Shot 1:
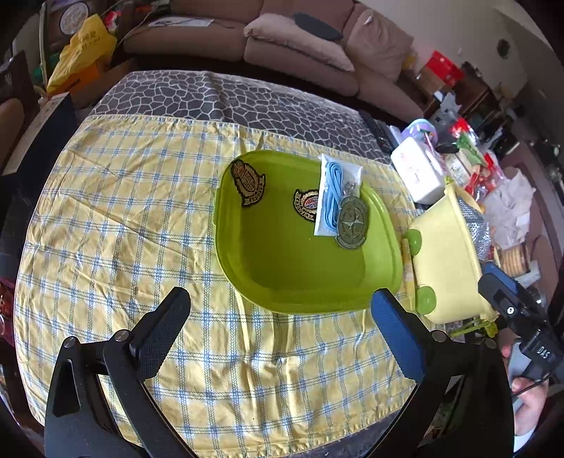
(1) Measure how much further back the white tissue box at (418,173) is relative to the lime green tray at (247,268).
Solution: 19.6cm
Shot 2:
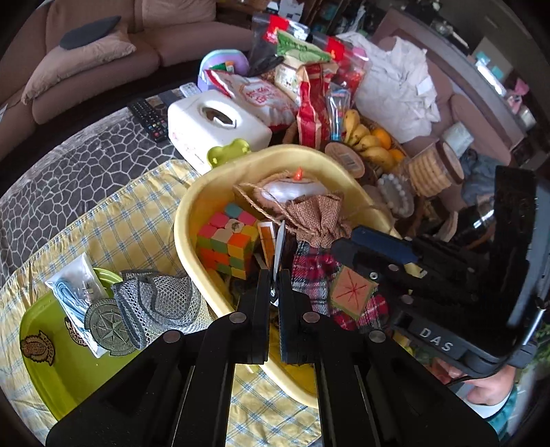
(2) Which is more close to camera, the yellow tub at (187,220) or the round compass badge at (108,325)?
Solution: the yellow tub
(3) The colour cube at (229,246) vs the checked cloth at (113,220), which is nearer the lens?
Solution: the colour cube
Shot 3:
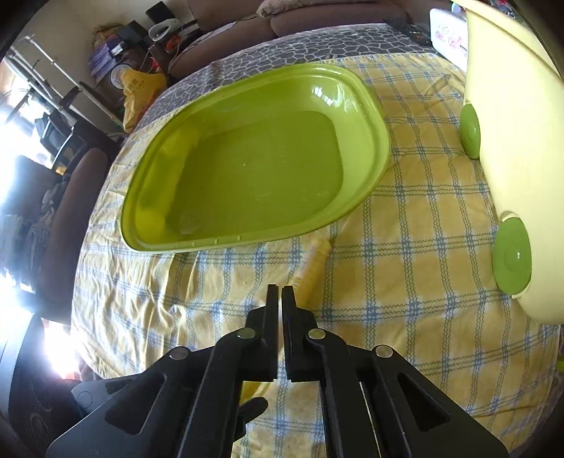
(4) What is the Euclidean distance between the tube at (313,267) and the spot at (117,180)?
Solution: 45.4cm
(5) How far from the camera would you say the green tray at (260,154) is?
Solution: 22.2cm
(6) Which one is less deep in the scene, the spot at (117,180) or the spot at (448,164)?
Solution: the spot at (448,164)
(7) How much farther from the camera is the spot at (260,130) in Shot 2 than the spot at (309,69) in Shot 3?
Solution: 12.5cm
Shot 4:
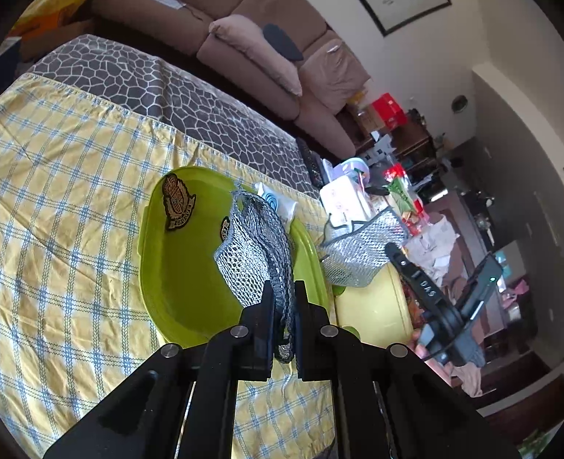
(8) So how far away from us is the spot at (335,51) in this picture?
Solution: 120.7cm
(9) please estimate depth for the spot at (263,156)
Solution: 49.4cm
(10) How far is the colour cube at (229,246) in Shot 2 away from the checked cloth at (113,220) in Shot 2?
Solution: 22.3cm
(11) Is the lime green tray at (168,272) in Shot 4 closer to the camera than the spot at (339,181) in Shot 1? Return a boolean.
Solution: true
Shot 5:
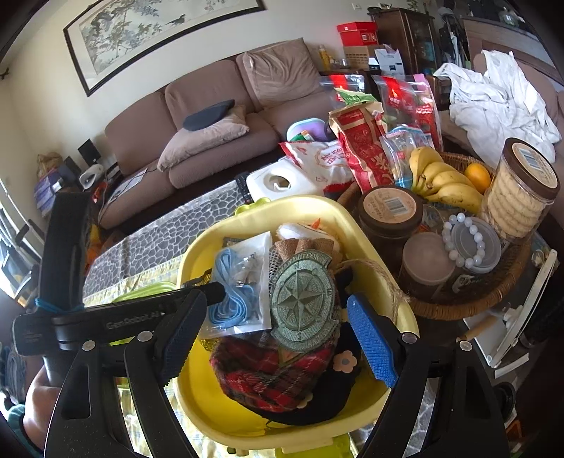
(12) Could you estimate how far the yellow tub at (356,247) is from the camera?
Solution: 20.5cm
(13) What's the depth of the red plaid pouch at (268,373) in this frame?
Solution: 14.0cm
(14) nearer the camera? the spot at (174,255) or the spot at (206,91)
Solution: the spot at (174,255)
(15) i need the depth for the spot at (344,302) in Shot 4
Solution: 40.3cm
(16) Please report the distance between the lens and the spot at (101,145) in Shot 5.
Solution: 130.8cm
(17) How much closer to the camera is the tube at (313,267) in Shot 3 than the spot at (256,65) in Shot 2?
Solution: 26.7cm
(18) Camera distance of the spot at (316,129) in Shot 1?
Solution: 46.8cm
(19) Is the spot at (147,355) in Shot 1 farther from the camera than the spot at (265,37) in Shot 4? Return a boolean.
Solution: false
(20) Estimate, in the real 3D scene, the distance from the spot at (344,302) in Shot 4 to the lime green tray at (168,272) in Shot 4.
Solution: 31.7cm
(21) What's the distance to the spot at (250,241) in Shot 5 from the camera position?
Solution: 27.0cm
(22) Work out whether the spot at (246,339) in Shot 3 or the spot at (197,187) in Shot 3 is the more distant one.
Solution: the spot at (197,187) in Shot 3
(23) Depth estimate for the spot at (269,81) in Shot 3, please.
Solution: 21.8cm
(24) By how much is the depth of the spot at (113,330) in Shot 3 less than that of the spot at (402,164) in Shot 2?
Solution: 17.3cm
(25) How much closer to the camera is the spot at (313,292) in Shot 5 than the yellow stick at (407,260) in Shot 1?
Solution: 19.8cm
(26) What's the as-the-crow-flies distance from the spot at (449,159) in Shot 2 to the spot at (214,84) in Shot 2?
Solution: 47.4cm
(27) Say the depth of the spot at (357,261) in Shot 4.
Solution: 31.8cm
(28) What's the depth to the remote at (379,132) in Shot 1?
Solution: 56.7cm
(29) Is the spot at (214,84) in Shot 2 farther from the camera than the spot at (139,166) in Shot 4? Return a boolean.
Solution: true
